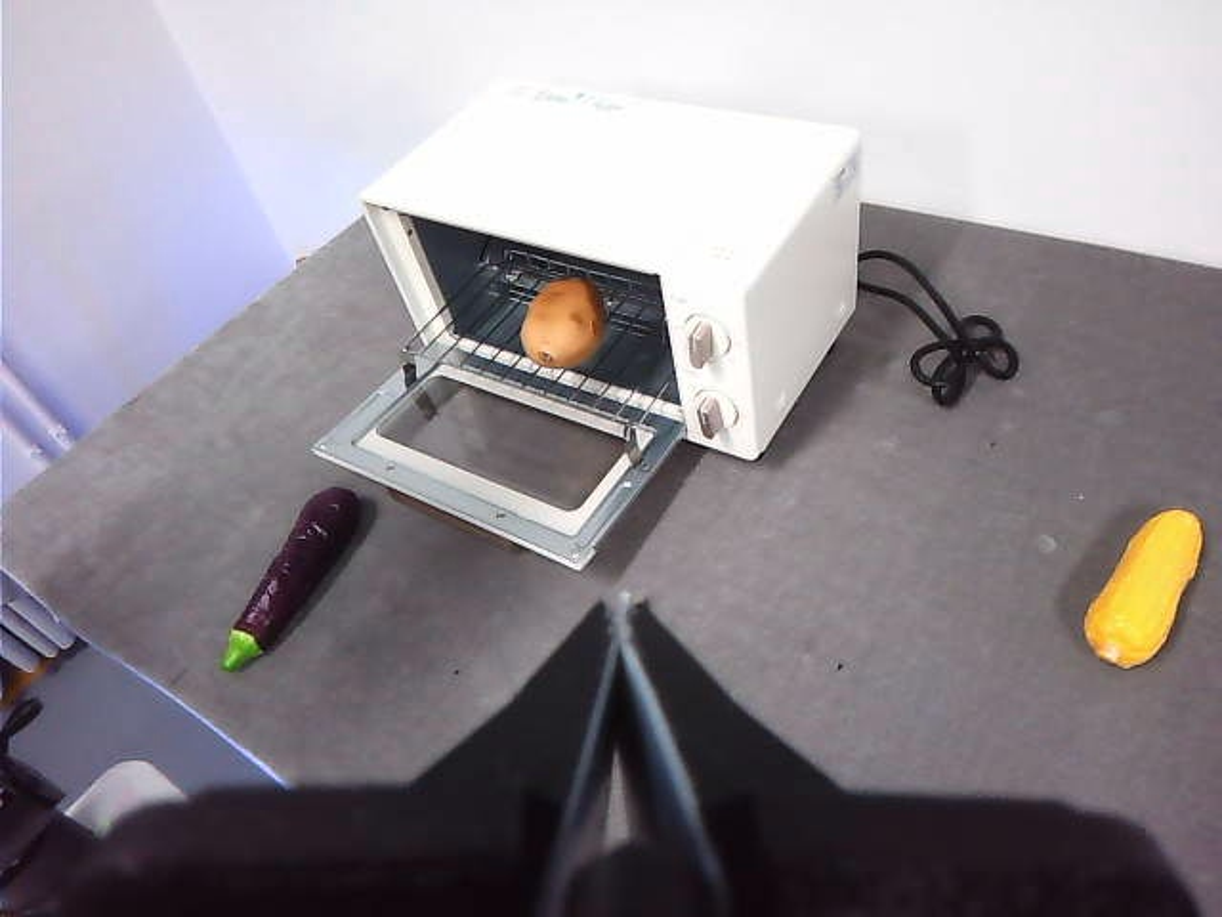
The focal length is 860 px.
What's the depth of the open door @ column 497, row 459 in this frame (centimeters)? The depth is 78.1 cm.
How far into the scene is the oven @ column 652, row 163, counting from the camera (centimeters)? Approximately 67.8 cm.
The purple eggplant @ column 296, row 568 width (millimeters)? 42 mm wide.
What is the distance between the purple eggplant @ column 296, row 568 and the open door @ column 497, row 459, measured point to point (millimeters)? About 193 mm.
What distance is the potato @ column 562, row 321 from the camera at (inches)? The camera is 26.6 in from the potato @ column 562, row 321.
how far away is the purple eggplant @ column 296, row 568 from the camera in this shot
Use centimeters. Estimated at 69.0 cm.
